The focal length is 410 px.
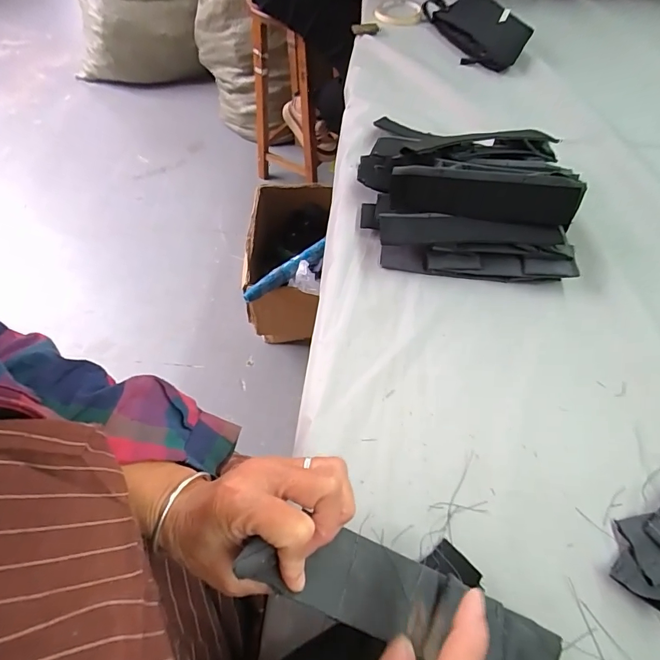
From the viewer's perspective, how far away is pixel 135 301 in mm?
1356

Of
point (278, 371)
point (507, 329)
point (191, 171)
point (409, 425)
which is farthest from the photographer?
point (191, 171)

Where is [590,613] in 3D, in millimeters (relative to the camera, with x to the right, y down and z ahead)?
(181, 198, 283)

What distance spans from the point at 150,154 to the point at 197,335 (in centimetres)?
103.8

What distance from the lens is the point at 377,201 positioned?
484 millimetres

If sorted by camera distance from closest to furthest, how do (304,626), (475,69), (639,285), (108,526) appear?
(108,526)
(304,626)
(639,285)
(475,69)

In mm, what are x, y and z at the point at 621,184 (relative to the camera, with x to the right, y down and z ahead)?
(357, -178, 497)

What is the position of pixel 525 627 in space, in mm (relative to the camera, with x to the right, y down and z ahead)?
(129, 197, 269)

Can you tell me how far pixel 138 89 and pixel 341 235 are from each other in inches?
84.28

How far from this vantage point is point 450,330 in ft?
1.31

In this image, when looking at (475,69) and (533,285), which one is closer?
(533,285)

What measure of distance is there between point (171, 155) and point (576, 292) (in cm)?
181.5

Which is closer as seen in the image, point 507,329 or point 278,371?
point 507,329

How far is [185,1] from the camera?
1.77 m

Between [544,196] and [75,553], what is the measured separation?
1.520 feet

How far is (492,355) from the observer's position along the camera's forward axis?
386mm

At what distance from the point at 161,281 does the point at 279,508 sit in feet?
4.38

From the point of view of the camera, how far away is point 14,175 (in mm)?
1793

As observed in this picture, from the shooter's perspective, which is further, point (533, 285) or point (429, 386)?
point (533, 285)

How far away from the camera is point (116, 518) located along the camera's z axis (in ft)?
0.59

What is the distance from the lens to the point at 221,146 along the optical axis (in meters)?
1.75

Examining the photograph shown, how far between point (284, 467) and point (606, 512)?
0.859 ft

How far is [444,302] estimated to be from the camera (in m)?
0.42
